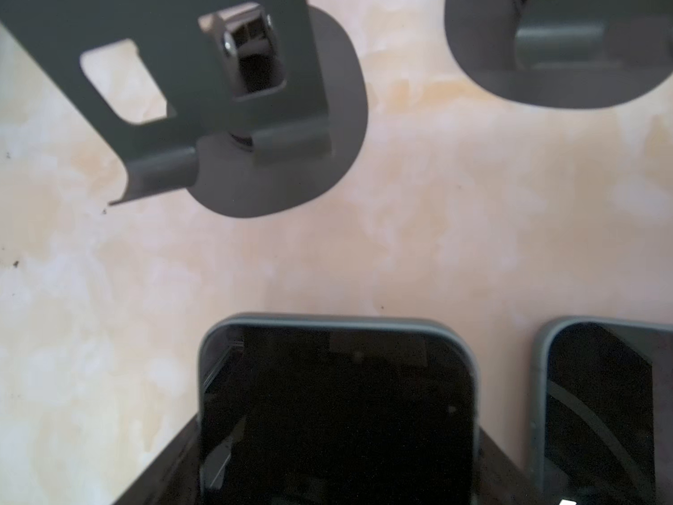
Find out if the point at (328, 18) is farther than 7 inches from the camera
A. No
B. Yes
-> A. No
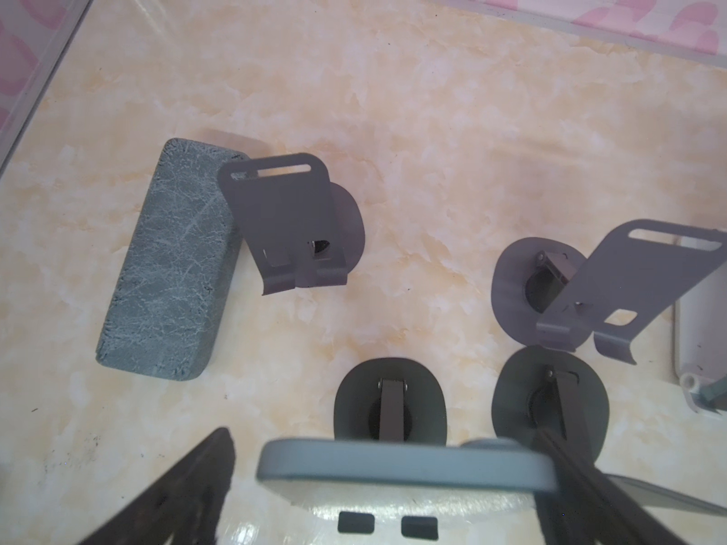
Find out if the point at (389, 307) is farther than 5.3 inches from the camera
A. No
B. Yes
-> B. Yes
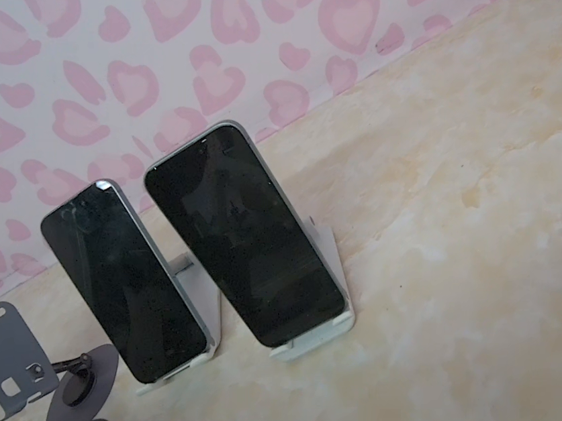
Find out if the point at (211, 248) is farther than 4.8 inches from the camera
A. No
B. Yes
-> B. Yes
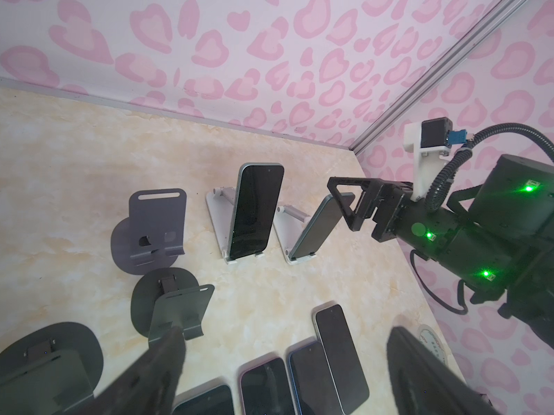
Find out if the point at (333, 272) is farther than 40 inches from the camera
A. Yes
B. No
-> B. No
